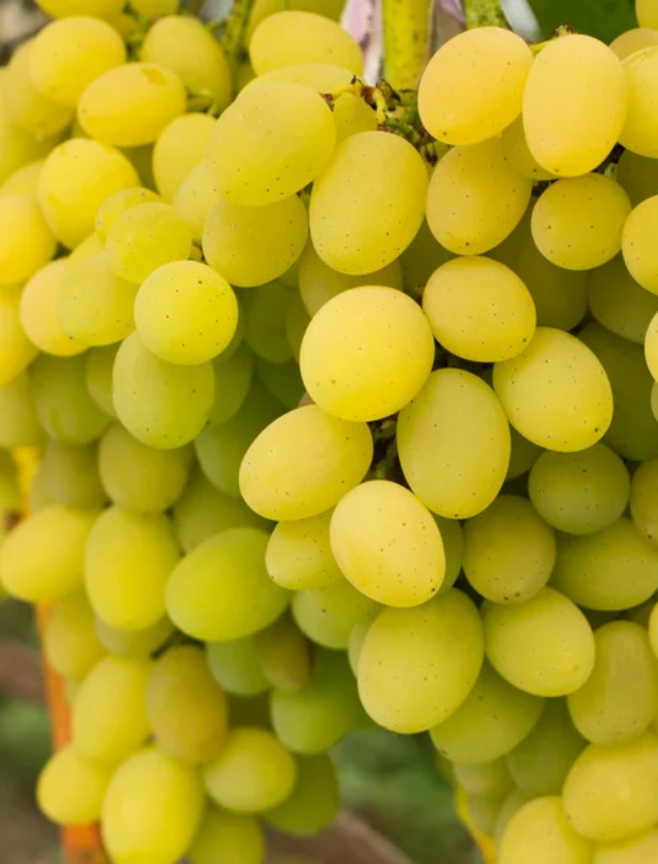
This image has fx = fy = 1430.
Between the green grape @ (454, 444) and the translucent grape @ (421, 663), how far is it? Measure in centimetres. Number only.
4.5
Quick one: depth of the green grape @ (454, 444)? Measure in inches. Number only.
9.8
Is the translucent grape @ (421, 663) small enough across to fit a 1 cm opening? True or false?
false
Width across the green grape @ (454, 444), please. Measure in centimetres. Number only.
2.0
